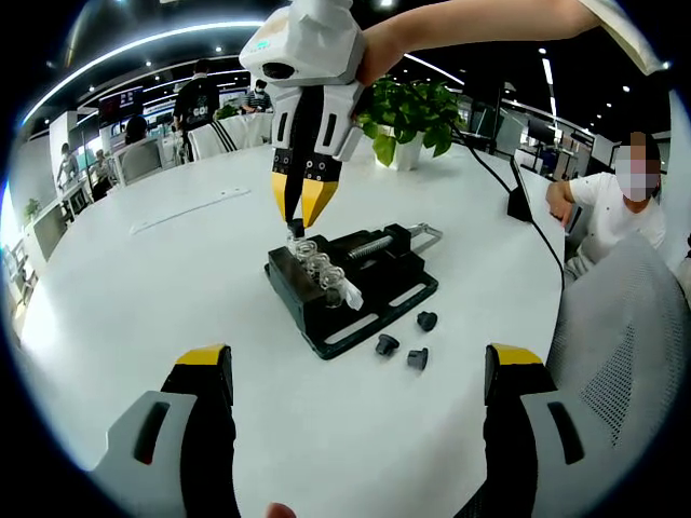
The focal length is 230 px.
Depth to the spot at pixel 184,298, please.
a) 12.2 in b) 8.0 in c) 5.3 in d) 18.5 in
Answer:
b
Looking at this photo, what's the depth of the spot at pixel 382,254?
a) 75.2 in b) 9.9 in c) 19.4 in d) 38.2 in
Answer:
b
If you stretched a string from the spot at pixel 226,240 straight to the spot at pixel 479,342, how long would it be?
a) 3.6 in b) 13.8 in c) 8.8 in d) 5.7 in
Answer:
b
I'm wondering how far the spot at pixel 239,282 is from the spot at pixel 261,378.
a) 4.8 in b) 3.4 in
Answer:
a
What's the z-distance of the spot at pixel 239,282 from the camera?
a) 33.5 in b) 9.3 in c) 17.6 in d) 4.9 in
Answer:
b
how far away is the spot at pixel 226,240 from the camera in this shot
a) 7.6 in b) 12.0 in
Answer:
b
The spot at pixel 313,249 is less than 14 in from camera, true?
a) Yes b) No
Answer:
a
